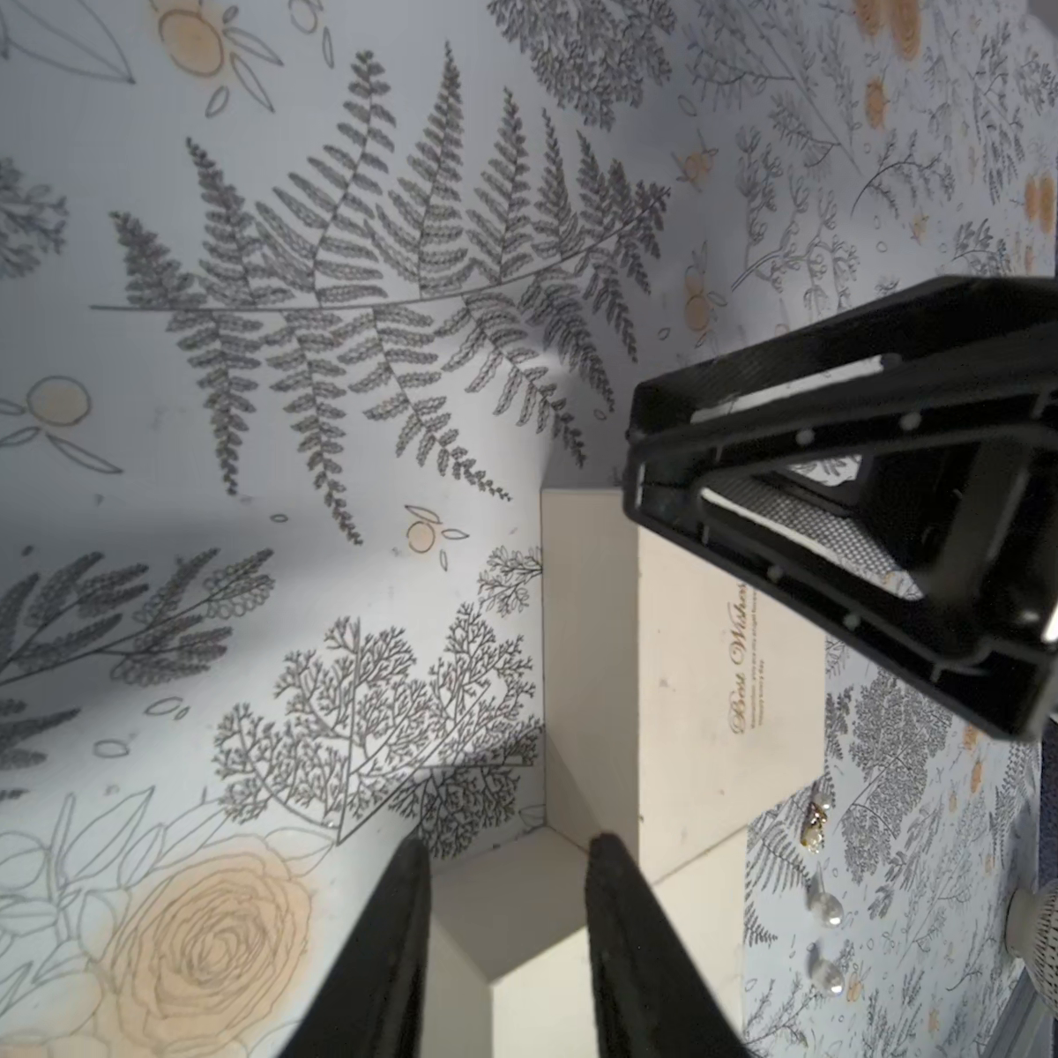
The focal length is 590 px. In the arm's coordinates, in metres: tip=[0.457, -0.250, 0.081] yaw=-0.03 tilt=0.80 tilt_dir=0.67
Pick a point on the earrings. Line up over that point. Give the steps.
Earrings: at (825, 906)
Spot straight below the gripper: (353, 760)
Error right in the picture ≈ 0.228 m
Error up in the picture ≈ -0.112 m
Picture right, in the arm's axes = (cos(yaw), sin(yaw)) = (cos(-0.03), sin(-0.03)) = (1.000, -0.030)
Picture up, in the arm's axes = (-sin(yaw), cos(yaw)) = (0.030, 1.000)
Move = error right * picture right + error up * picture up = 0.228 * (1.000, -0.030) + (-0.112) * (0.030, 1.000) = (0.225, -0.119) m
Goal = tip + move = (0.457, -0.250) + (0.225, -0.119) = (0.682, -0.369) m
Length of the move = sqrt(0.225^2 + (-0.119)^2) = 0.255 m
Lined up before moving (within 0.02 m)? 0.255 >= 0.02, so no
